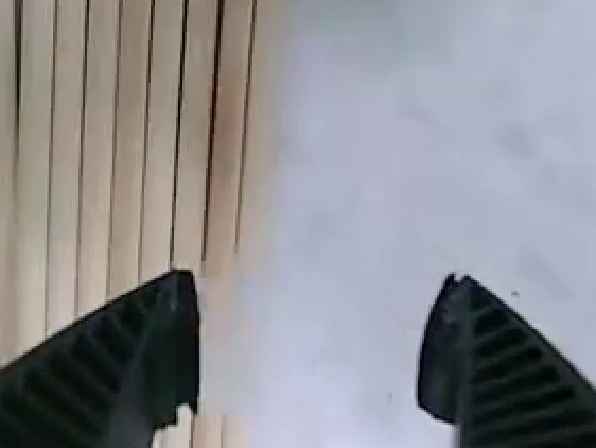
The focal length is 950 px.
Measured from the camera, the spot at pixel (7, 393) is 4.1 inches away.
The distance between the camera and the spot at pixel (168, 378) comes out to 5.0 inches.
The distance between the camera and the spot at pixel (236, 432) comes out to 7.4 inches.
In this image, the depth of the spot at pixel (353, 228) is roughly 7.3 inches.
